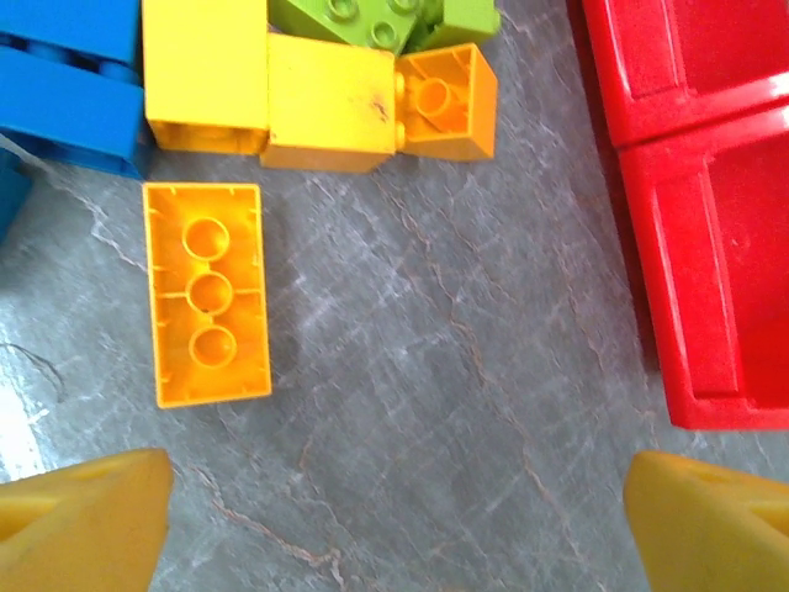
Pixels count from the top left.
1. Direction to move the blue brick seen at 67,114 so it's aligned with the gripper (right/left, image frame)?
Right
2. Gripper should back off from the blue lego seen at 15,185. Down or up in the image?
Down
3. To bring the lime-green studded plastic brick seen at 371,24 over to the blue brick seen at 67,114, does the robot need to move it down or up in the image?
Down
4. The blue lego seen at 15,185: which way does the lime-green studded plastic brick seen at 371,24 have to move to get there, right or left?
Left
